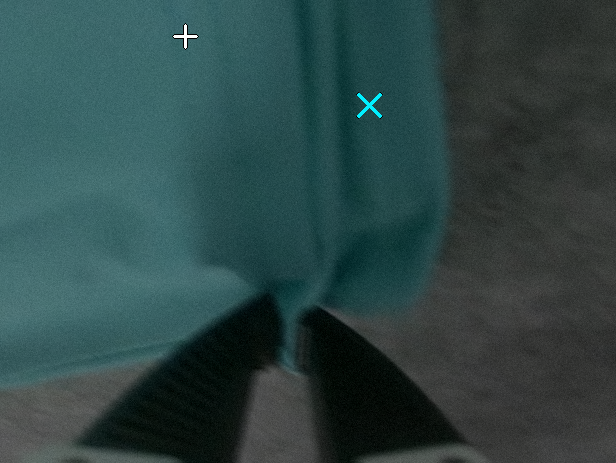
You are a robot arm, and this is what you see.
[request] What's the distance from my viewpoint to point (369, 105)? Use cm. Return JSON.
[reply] {"value_cm": 9.5}
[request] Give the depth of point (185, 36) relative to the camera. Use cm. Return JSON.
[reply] {"value_cm": 9.0}
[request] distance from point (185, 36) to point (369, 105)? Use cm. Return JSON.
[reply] {"value_cm": 3.7}
